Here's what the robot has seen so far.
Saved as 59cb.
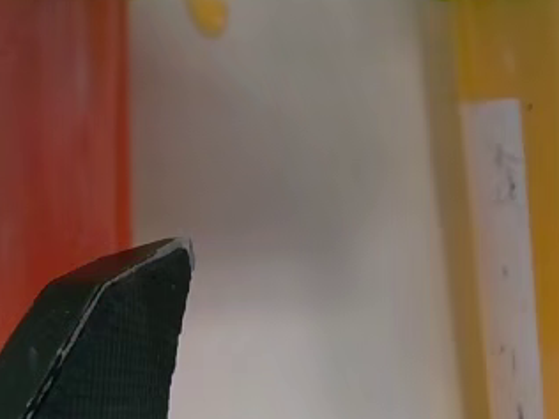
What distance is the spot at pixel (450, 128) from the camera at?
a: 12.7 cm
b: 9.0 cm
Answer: a: 12.7 cm
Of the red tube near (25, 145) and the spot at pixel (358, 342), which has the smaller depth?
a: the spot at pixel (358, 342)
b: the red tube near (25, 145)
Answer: b: the red tube near (25, 145)
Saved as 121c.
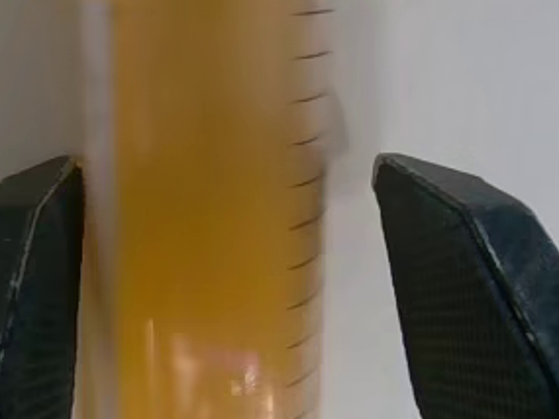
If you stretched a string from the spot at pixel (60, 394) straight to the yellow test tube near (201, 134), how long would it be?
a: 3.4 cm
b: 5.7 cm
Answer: a: 3.4 cm
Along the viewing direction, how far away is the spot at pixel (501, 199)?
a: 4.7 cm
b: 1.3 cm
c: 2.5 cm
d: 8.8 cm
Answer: d: 8.8 cm
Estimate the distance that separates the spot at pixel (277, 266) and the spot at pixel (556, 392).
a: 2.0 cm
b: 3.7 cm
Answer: b: 3.7 cm
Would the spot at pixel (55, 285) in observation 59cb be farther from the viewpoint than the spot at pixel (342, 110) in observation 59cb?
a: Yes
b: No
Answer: b: No
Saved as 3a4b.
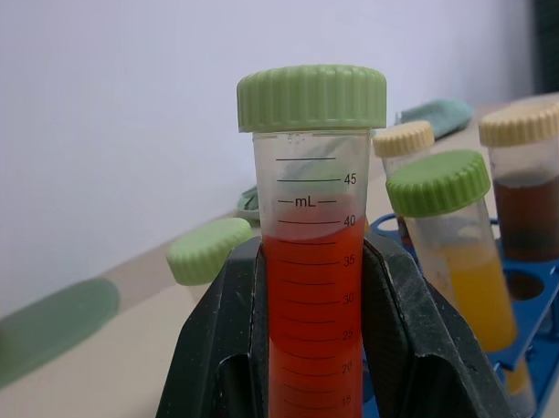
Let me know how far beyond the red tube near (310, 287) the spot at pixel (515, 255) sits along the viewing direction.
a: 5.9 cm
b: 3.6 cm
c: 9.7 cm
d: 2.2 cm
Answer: c: 9.7 cm
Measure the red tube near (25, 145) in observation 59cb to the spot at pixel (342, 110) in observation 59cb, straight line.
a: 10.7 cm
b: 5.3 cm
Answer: b: 5.3 cm
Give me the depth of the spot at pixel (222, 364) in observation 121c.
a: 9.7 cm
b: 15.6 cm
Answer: a: 9.7 cm
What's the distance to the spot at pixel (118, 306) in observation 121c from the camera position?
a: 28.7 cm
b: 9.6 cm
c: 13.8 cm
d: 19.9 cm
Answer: b: 9.6 cm
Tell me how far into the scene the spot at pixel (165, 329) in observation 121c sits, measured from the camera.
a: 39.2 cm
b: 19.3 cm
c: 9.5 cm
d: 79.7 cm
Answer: c: 9.5 cm
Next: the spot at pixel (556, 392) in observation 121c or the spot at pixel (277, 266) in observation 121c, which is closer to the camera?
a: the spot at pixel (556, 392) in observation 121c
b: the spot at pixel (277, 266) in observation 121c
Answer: a: the spot at pixel (556, 392) in observation 121c
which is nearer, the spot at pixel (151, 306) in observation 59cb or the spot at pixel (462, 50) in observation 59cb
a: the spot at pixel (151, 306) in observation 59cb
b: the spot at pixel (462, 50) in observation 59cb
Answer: a: the spot at pixel (151, 306) in observation 59cb
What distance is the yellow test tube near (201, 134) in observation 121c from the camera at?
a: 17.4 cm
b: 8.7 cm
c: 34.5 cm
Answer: b: 8.7 cm
